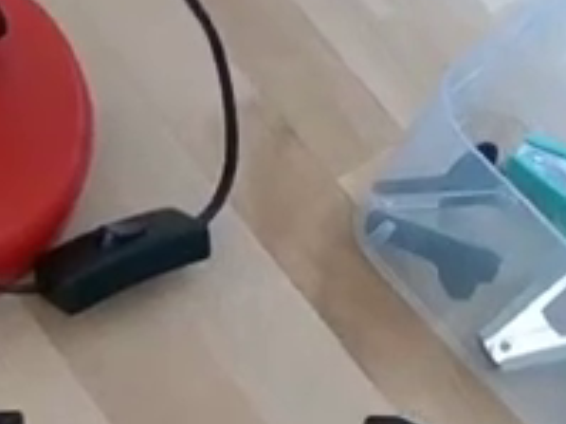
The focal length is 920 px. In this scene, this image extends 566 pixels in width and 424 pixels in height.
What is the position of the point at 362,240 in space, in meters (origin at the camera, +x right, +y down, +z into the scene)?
(0.029, 0.012, 0.374)

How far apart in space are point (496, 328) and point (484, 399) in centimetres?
2.9

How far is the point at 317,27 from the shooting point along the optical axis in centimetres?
43.0

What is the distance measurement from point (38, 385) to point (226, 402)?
6.6 centimetres

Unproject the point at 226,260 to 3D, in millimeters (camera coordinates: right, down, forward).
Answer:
(-22, 18, 350)

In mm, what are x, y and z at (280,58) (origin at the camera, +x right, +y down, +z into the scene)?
(-3, -65, 412)

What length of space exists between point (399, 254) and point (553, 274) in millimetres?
59

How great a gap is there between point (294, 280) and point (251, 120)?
0.237 feet

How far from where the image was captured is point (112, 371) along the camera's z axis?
309 millimetres

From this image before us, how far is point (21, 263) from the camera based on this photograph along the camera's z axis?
30.0 cm

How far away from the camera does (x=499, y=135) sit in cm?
43.7

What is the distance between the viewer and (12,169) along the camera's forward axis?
304 mm

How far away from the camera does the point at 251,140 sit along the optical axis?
15.10 inches

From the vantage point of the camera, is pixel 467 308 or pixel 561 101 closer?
pixel 467 308

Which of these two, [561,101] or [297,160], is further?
[561,101]

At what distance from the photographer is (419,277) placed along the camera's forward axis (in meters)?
0.366

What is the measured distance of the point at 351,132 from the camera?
40.7 centimetres

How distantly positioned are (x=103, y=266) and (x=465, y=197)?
0.404 ft

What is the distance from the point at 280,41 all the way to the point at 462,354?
0.506ft

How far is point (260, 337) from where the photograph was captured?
0.339 m
